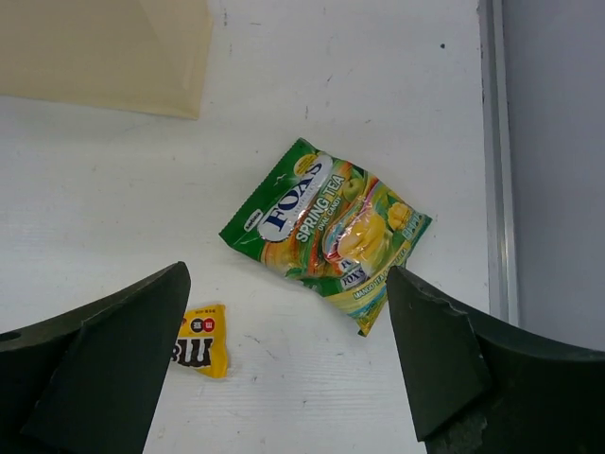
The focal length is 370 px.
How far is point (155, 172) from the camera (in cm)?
36.1
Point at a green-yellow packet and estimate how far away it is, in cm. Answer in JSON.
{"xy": [322, 221], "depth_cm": 32.3}
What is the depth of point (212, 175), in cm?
36.4
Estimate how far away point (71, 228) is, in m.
0.350
